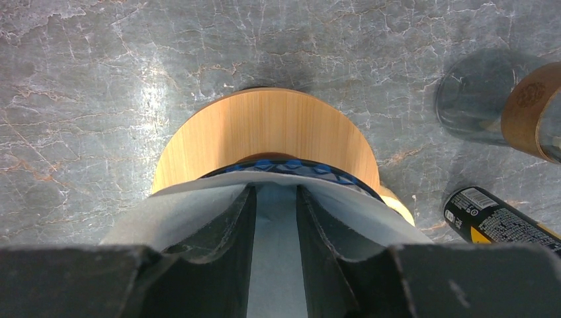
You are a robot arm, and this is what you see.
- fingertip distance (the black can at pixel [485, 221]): 24.4 centimeters
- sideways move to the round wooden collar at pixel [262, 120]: Left by 0.6 centimeters
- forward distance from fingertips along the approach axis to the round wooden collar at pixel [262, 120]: 1.7 centimeters
